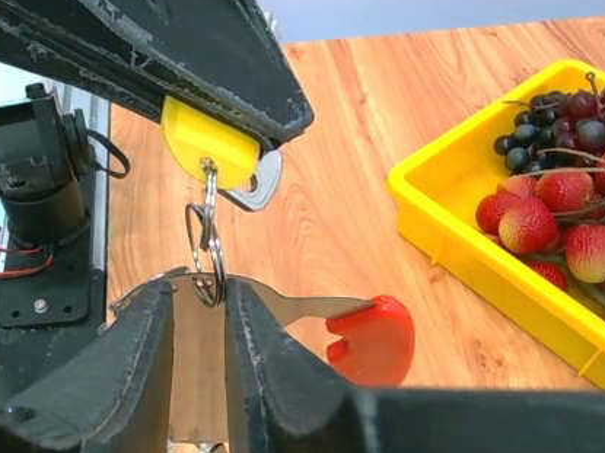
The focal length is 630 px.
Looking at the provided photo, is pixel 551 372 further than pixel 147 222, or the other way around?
pixel 147 222

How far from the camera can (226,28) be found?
0.124m

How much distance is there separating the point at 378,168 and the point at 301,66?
17.1 centimetres

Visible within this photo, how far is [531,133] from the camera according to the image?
0.563 meters

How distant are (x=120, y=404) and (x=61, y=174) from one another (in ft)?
1.234

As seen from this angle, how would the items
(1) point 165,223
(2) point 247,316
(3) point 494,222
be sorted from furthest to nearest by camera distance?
(1) point 165,223, (3) point 494,222, (2) point 247,316

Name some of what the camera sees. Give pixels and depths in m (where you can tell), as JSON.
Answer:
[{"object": "yellow key", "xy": [203, 139], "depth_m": 0.127}, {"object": "red tag", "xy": [372, 338]}, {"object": "top ring", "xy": [210, 258]}]

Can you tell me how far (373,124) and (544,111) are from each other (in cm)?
14.9

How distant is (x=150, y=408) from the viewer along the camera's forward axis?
0.305ft

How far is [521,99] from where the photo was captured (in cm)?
57.4

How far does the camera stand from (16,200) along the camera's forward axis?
440mm

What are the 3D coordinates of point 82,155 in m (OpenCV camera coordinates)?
(-0.160, -0.052, 0.435)

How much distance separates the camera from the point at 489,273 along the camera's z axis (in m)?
0.477

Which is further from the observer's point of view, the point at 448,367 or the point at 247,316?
the point at 448,367

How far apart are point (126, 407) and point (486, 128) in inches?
20.74

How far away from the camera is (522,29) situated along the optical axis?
0.756 metres

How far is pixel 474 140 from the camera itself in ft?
1.819

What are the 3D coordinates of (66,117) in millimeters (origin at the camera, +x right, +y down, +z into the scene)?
(-166, -77, 419)
